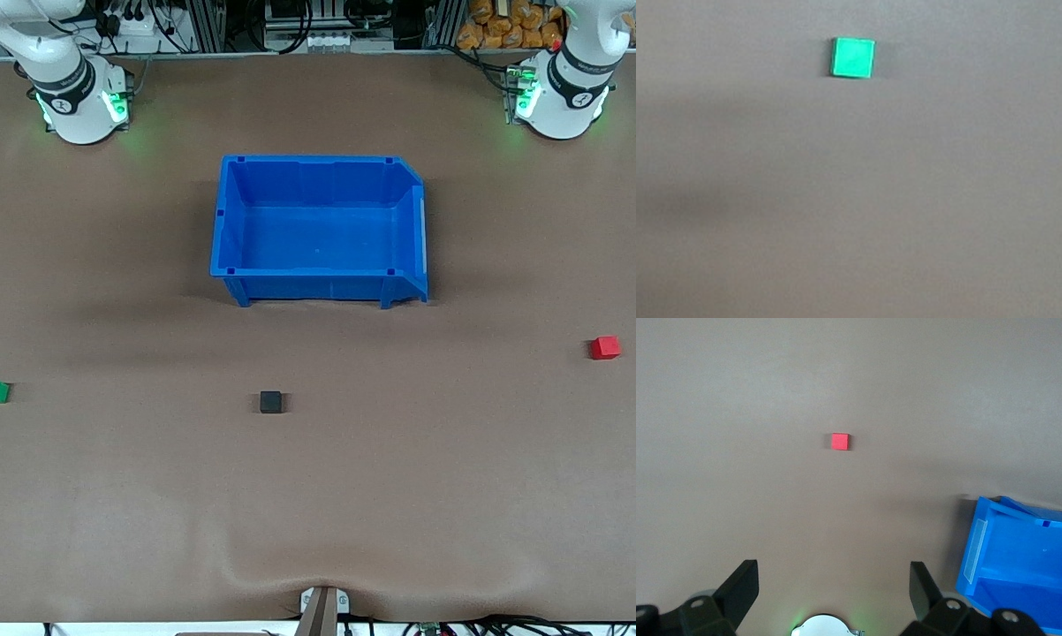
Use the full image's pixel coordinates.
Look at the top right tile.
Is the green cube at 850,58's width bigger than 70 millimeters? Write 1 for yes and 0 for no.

0

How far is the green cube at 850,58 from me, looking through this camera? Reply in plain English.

The estimated depth of the green cube at 850,58 from the camera is 54 centimeters.

